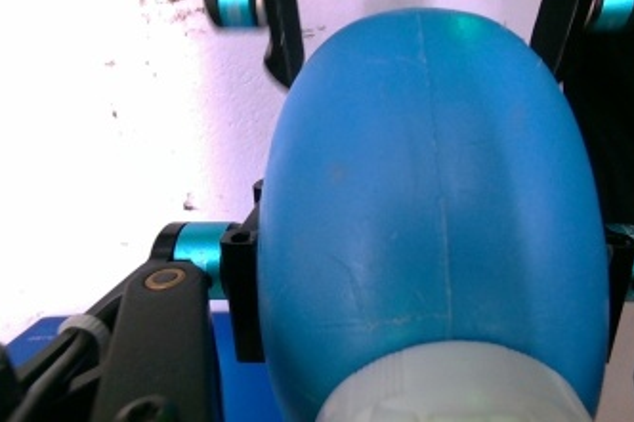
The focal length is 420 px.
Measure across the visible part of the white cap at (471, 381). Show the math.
Real size ≈ 3.1 cm
Edges: (344, 381), (564, 381)
Size in the image = 564 − 344 = 220 px
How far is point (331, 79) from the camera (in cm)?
7.5
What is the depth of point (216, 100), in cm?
26.7
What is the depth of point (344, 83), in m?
0.073
